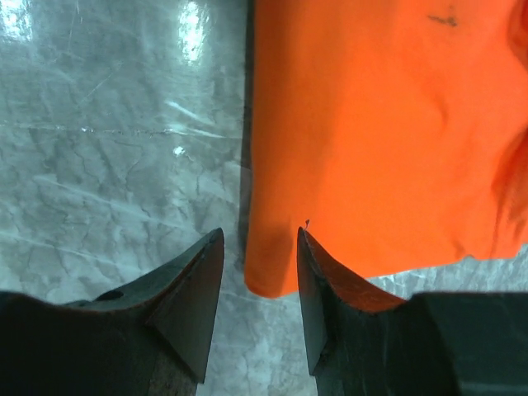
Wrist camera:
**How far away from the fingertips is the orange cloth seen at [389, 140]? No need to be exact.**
9 centimeters

